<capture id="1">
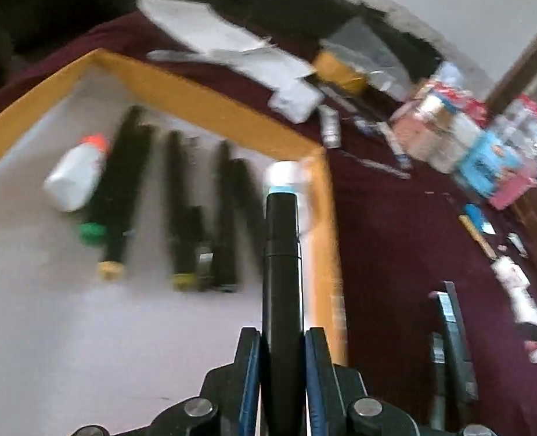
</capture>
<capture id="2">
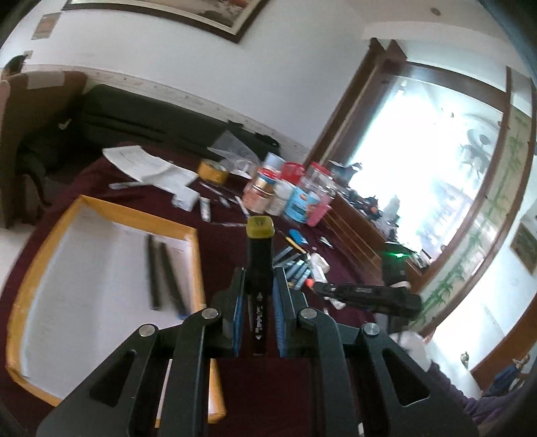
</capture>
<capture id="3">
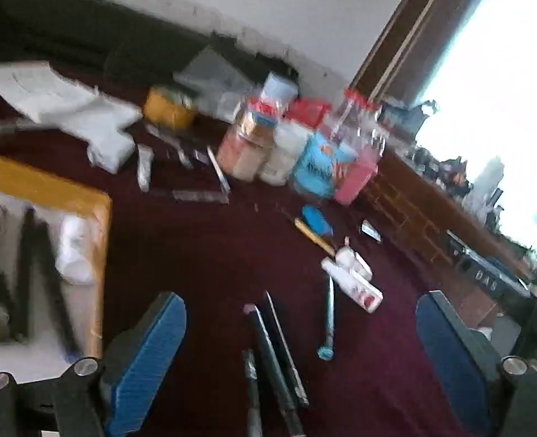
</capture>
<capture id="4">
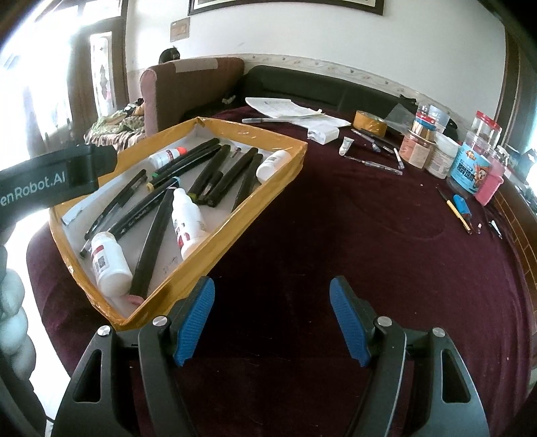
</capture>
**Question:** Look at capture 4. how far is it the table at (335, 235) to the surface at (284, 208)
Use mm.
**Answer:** I get 66 mm.

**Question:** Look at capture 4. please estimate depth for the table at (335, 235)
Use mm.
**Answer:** Approximately 218 mm.

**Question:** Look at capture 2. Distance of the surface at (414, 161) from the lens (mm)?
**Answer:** Roughly 1174 mm.

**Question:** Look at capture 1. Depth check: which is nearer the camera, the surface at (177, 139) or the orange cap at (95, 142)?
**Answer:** That's the orange cap at (95, 142).

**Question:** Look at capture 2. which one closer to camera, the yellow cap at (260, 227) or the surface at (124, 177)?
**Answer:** Closer: the yellow cap at (260, 227)

